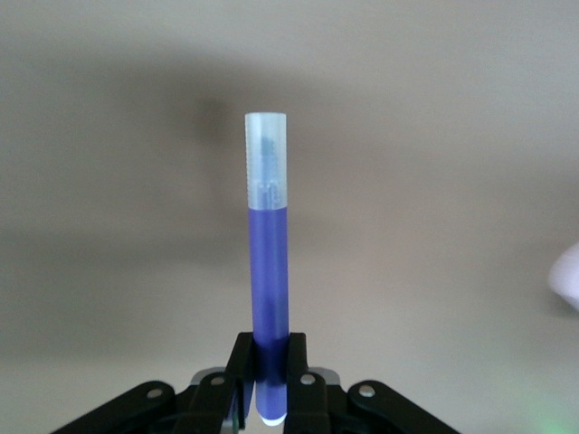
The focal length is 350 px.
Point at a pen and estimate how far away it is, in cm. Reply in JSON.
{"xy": [269, 262], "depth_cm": 13.5}
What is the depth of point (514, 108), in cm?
24.6
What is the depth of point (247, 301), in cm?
29.3
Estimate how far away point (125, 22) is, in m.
0.178
